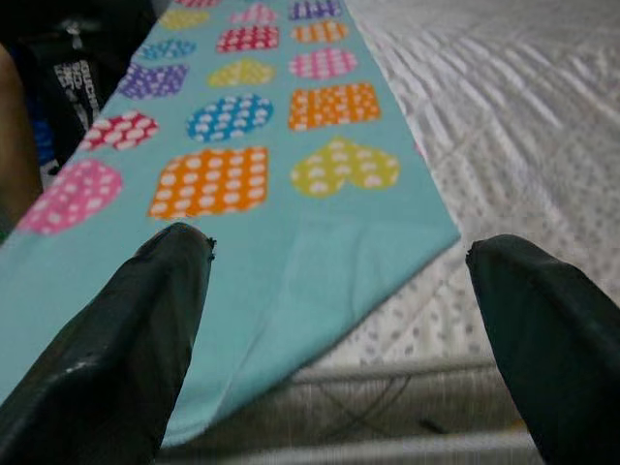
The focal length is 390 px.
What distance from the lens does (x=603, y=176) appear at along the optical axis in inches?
17.28

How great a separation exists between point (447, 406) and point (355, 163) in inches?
11.83

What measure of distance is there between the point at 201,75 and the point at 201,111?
0.522 feet

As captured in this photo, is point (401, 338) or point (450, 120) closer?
point (401, 338)

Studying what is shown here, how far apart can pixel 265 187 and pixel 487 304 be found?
1.315ft

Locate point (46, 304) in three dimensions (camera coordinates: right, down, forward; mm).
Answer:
(-247, 70, 372)

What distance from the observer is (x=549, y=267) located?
7.6 cm

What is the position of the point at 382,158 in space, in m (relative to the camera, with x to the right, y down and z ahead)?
(0.092, -0.090, 0.501)

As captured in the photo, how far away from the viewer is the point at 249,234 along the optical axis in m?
0.415

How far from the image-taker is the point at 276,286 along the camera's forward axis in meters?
0.353

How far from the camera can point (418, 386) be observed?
0.959ft

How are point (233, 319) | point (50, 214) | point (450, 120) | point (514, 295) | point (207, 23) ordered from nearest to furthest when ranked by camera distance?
1. point (514, 295)
2. point (233, 319)
3. point (50, 214)
4. point (450, 120)
5. point (207, 23)

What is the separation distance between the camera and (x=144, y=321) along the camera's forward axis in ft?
0.207

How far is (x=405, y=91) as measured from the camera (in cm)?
64.1

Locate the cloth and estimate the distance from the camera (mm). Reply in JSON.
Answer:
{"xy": [292, 252], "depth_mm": 385}

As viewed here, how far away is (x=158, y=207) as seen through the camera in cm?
47.0

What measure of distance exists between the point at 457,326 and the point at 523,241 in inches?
9.71

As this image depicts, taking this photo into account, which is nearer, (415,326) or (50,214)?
(415,326)
